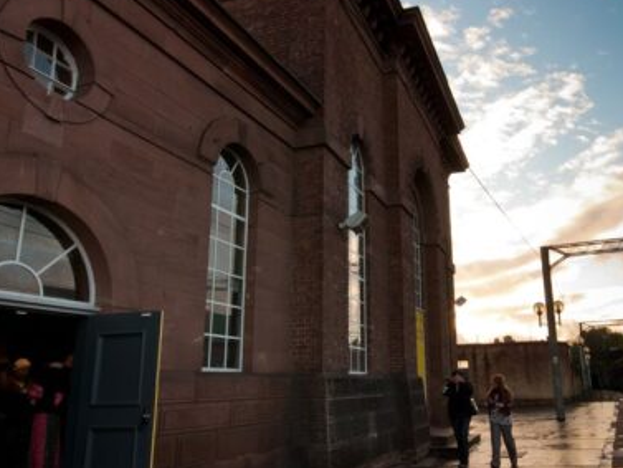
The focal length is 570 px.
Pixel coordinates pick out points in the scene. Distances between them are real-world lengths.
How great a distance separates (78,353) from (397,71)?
11370mm

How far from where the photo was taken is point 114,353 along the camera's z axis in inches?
259

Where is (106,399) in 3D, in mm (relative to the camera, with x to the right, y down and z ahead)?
(-2167, 1792, 6565)

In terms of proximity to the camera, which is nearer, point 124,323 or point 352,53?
point 124,323

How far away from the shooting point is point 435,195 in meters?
18.3

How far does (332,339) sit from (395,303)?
167 inches

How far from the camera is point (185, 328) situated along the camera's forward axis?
7.79m

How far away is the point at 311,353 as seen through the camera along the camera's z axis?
10.00m

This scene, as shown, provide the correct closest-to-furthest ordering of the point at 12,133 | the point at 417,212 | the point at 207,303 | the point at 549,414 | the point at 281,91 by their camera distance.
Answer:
the point at 12,133
the point at 207,303
the point at 281,91
the point at 417,212
the point at 549,414

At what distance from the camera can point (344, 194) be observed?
11622 mm

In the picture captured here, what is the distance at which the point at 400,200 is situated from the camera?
14594mm

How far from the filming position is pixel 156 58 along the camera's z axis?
8029 millimetres

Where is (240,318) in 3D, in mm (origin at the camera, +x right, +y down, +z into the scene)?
(-1064, 1332, 9272)

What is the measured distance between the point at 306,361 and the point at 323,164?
11.7 feet

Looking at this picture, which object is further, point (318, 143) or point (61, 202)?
point (318, 143)

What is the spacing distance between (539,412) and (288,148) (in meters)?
24.0

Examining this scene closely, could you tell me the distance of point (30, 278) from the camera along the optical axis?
20.6ft

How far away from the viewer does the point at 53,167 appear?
6320 millimetres

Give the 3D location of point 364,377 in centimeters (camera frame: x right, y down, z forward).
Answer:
(111, 288, 1141)

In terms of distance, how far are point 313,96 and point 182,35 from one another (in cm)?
305

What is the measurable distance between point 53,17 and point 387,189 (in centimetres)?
941

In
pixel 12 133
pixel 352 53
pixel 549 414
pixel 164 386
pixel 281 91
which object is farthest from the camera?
pixel 549 414

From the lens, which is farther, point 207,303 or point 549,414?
point 549,414
